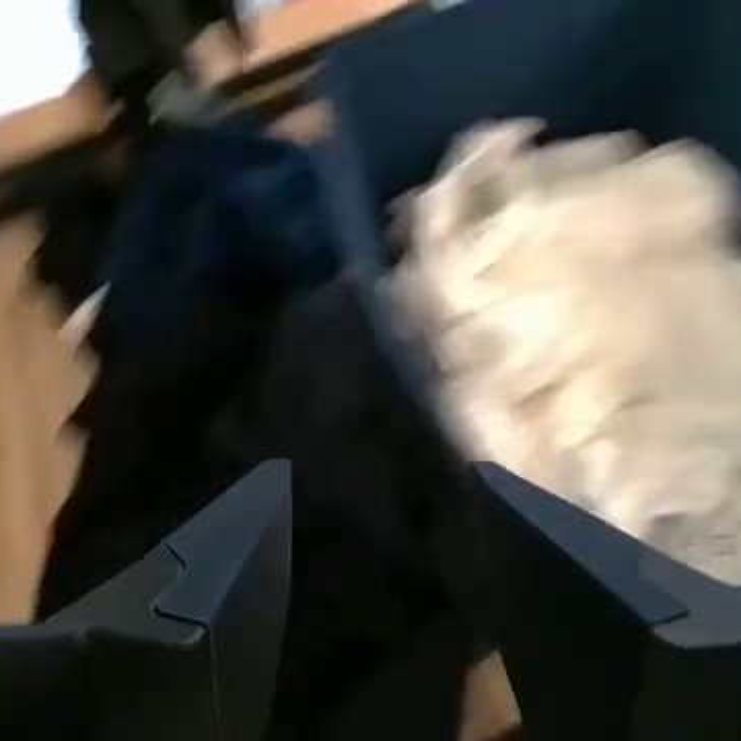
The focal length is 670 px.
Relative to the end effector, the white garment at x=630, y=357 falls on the right.
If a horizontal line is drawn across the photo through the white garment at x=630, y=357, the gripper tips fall below it.
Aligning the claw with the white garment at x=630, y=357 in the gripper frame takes 18.4 centimeters right and 7.9 centimeters down.
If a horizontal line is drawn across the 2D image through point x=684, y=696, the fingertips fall above it.
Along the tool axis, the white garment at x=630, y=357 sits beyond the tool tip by 29.1 centimeters.
